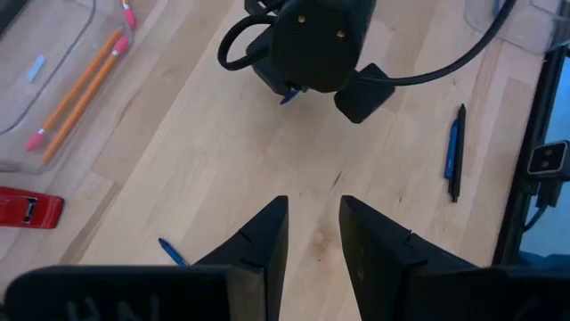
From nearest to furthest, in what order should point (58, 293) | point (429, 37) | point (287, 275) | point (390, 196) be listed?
point (58, 293)
point (287, 275)
point (390, 196)
point (429, 37)

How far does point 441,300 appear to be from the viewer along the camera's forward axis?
4.7cm

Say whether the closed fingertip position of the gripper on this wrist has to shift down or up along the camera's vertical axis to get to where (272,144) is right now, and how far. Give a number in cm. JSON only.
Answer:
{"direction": "up", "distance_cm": 4.5}

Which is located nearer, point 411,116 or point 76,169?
point 76,169

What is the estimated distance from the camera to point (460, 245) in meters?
0.381

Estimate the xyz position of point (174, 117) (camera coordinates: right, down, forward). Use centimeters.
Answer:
(-14.9, -6.1, 37.8)

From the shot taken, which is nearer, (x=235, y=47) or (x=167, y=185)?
(x=167, y=185)

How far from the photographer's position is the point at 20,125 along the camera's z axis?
0.357 meters

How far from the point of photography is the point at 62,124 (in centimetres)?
36.3

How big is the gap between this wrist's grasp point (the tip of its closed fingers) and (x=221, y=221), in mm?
269

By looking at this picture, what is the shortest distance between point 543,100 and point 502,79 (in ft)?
0.223

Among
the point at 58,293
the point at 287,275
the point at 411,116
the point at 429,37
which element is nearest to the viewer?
the point at 58,293

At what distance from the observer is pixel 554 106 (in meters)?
0.437

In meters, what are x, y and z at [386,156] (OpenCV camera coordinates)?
(0.135, -0.009, 0.396)

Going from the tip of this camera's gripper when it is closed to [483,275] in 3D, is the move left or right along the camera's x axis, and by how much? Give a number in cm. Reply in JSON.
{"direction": "right", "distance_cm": 1.6}

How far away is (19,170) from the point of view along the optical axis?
0.346m

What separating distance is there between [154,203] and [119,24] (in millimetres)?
257

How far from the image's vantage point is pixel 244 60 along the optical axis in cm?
25.6

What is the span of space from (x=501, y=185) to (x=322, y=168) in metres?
0.259

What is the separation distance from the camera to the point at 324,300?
0.350 m

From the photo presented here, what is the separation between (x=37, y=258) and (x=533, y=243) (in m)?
0.623

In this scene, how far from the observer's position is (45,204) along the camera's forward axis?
1.078 feet

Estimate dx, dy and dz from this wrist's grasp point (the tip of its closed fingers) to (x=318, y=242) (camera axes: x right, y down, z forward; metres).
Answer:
(0.029, 0.081, 0.254)

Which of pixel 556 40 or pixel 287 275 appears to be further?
pixel 556 40

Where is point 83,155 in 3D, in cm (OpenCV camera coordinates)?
(-25.5, -1.0, 35.7)

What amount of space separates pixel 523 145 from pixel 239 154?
0.413 m

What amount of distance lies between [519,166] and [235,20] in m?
0.462
